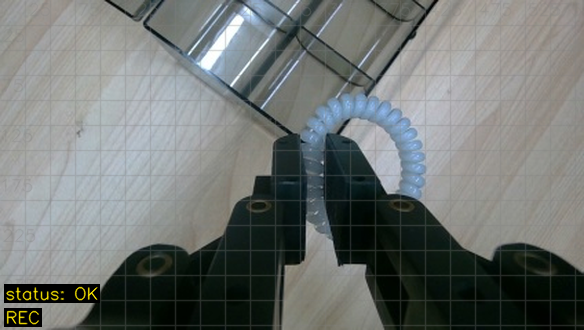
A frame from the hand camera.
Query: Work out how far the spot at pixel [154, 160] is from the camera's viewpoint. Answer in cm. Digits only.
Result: 20.3
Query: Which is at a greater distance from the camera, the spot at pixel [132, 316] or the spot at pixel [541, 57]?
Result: spot at pixel [541, 57]
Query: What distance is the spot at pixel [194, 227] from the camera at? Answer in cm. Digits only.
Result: 20.3
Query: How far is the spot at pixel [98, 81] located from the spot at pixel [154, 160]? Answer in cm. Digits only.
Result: 6.6
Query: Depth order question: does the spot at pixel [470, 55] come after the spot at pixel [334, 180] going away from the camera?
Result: Yes.
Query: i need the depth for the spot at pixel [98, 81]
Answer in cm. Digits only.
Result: 20.2
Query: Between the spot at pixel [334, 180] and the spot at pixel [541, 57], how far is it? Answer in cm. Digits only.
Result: 22.9
